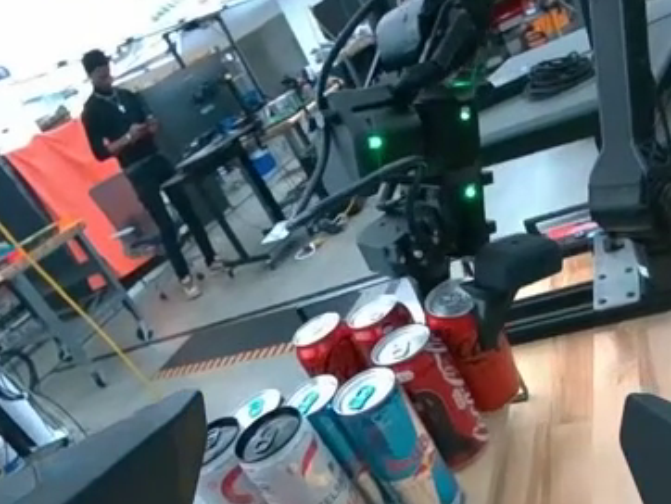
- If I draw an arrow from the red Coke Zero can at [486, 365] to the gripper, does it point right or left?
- left
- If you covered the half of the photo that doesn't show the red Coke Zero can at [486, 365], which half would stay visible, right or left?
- right
